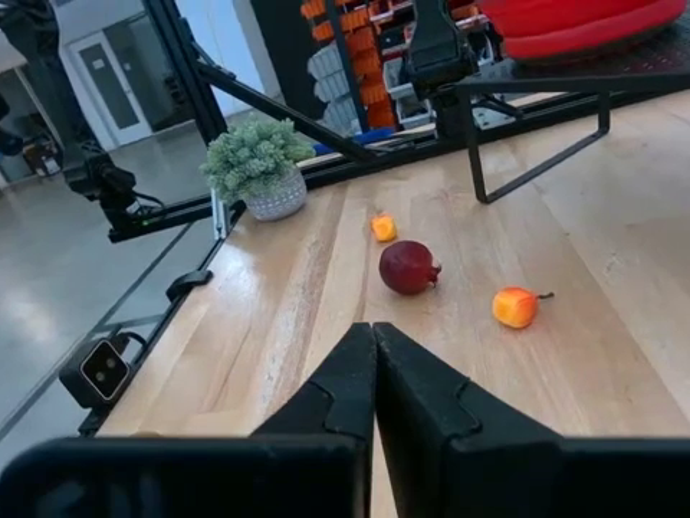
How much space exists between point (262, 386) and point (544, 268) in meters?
0.26

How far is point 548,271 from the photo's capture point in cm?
39.3

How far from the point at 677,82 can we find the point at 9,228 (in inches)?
254.94

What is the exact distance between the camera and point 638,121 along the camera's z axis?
59.7cm

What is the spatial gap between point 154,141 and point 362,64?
3361 millimetres

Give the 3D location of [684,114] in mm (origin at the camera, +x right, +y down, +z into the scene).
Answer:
(405, -172, 570)

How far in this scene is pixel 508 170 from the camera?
23.18 inches

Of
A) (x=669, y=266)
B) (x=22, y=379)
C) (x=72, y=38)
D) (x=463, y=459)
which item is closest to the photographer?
(x=463, y=459)

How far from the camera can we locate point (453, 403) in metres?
0.07

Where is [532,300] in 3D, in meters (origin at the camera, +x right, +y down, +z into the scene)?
(0.134, 0.030, 0.340)

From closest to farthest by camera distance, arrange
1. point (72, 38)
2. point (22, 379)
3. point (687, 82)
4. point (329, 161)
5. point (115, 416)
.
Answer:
point (687, 82) → point (115, 416) → point (329, 161) → point (22, 379) → point (72, 38)

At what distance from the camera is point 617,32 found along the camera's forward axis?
0.37m

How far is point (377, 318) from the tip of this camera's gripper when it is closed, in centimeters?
30.2

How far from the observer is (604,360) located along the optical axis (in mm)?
299

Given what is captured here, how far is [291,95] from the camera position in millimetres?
3196

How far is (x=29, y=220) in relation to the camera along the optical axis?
5.24 meters

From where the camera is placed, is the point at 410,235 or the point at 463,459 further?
the point at 410,235

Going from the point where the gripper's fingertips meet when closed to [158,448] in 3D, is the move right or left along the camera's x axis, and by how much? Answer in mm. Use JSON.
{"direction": "left", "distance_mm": 19}

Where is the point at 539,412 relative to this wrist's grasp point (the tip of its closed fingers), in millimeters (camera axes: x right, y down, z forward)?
(110, 72, 171)

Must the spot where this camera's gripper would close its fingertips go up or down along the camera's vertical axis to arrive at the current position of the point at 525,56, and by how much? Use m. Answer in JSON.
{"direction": "up", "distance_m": 0.200}

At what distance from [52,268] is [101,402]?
3.85 metres

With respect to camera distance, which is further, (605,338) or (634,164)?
(634,164)

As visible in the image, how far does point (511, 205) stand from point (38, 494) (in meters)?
0.52

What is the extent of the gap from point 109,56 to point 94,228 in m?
1.85

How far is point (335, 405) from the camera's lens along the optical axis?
66 millimetres

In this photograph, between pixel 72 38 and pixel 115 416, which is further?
pixel 72 38

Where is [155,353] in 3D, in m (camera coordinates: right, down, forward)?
(-0.196, 0.098, 0.471)
